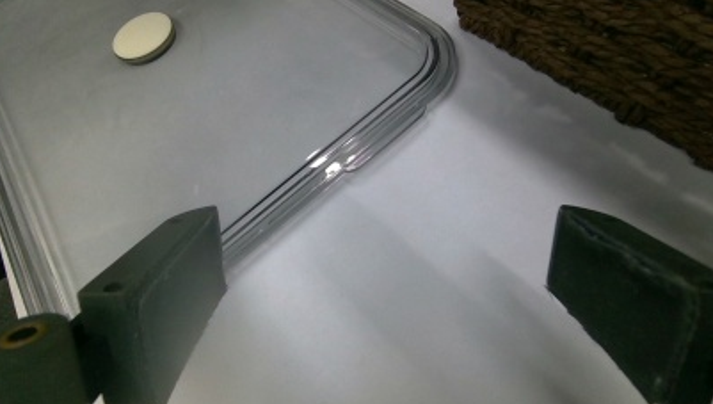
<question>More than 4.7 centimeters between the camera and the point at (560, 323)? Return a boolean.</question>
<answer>True</answer>
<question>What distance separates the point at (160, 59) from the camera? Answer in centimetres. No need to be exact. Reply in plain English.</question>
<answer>It's 20 centimeters away.</answer>
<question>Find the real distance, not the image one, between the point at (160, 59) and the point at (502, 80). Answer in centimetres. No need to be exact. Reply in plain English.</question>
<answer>My estimate is 17 centimeters.</answer>
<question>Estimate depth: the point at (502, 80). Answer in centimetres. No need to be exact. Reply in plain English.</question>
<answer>16 centimeters.</answer>
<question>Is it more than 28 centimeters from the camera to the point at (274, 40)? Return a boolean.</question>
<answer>False</answer>
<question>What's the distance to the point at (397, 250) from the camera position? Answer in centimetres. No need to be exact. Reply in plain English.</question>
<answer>It's roughly 13 centimeters from the lens.</answer>
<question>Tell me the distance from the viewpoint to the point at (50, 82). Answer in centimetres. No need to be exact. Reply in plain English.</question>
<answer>Maybe 22 centimeters.</answer>
